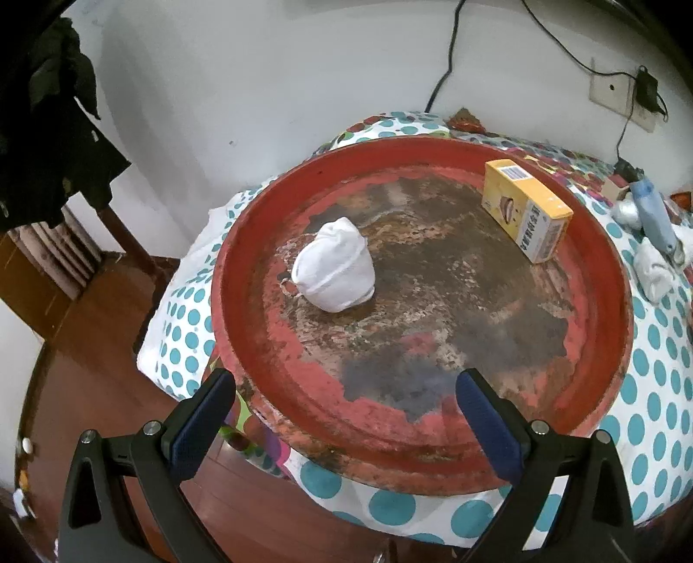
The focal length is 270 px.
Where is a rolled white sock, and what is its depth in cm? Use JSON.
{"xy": [336, 271], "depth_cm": 15.4}
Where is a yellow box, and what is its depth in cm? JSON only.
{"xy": [526, 208], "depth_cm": 16.5}
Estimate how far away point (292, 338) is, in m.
0.18
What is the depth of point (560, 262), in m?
0.18
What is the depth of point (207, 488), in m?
0.61
